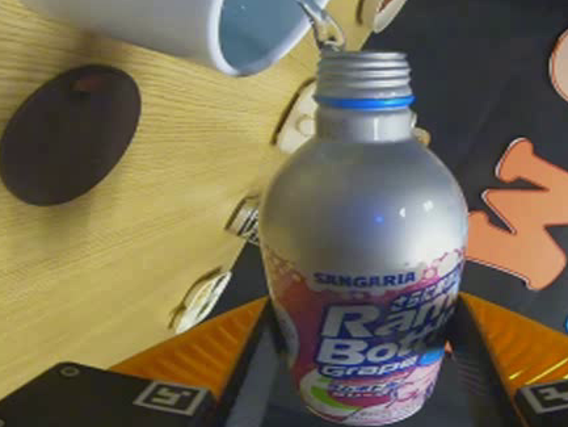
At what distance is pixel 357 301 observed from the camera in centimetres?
11.1

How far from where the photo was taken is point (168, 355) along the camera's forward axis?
108 millimetres

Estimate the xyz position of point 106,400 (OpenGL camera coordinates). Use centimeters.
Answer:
(-4.0, -4.8, -7.7)

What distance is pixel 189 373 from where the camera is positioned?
0.327 ft

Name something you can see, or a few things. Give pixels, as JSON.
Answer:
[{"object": "dark coaster", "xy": [68, 134]}]

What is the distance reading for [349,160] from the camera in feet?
0.35

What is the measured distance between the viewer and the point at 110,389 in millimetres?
81

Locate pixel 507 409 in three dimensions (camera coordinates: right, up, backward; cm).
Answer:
(4.5, -5.3, -7.4)

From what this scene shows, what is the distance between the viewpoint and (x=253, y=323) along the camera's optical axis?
0.425ft

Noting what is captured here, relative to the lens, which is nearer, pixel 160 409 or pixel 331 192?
pixel 160 409

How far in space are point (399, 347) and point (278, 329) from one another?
0.133ft

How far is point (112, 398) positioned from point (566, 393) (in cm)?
9.6

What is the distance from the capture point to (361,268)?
105 millimetres

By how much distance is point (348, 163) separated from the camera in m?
0.11

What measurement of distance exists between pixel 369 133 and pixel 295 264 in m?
0.04
